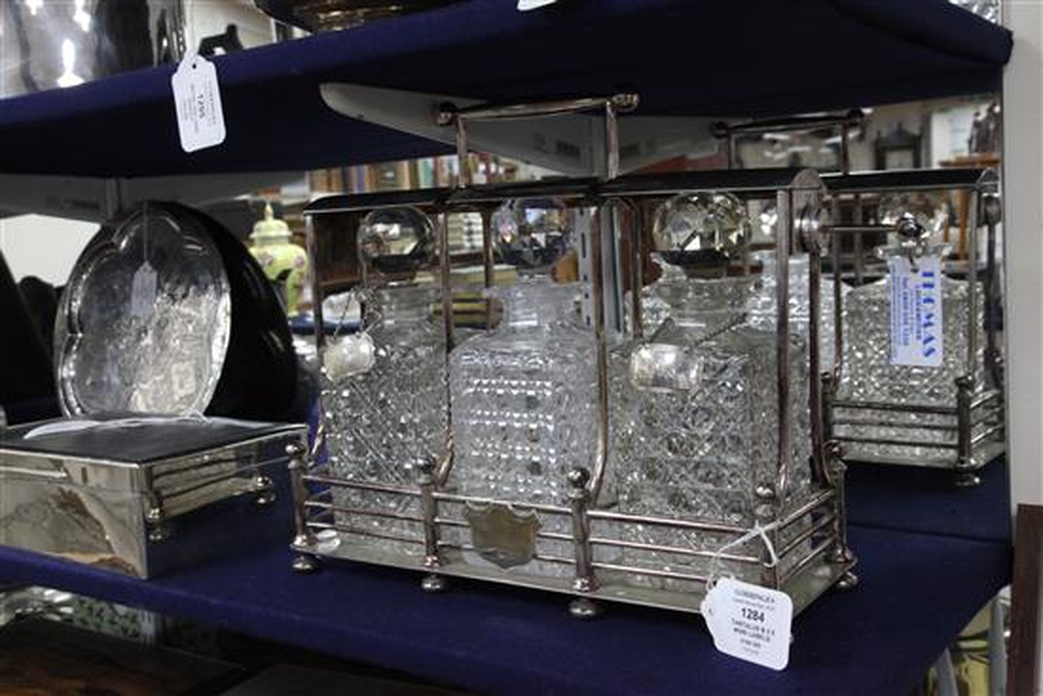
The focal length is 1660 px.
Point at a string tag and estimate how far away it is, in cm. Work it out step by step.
Pixel: (748, 611)
Endpoints: (732, 541), (763, 666)
Span in the image = √((763 − 732)² + (666 − 541)²) = 129 px
True span ≈ 7.2 cm
Distance from the camera = focal length × true span / span in the image = 1660 × 7.2 / 129 = 92.7 cm
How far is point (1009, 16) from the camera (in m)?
1.082
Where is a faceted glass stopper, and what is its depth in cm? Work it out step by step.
Pixel: (700, 228)
Endpoints: (655, 238), (748, 219)
Span in the image = √((748 − 655)² + (238 − 219)²) = 95 px
True span ≈ 5.6 cm
Distance from the camera = focal length × true span / span in the image = 1660 × 5.6 / 95 = 97.9 cm
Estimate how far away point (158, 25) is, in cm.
140.6
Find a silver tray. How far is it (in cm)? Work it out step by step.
Pixel: (145, 319)
Endpoints: (112, 412), (179, 215)
Span in the image = √((179 − 112)² + (412 − 215)²) = 208 px
True span ≈ 18.6 cm
Distance from the camera = focal length × true span / span in the image = 1660 × 18.6 / 208 = 148.4 cm
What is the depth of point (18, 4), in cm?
140.1
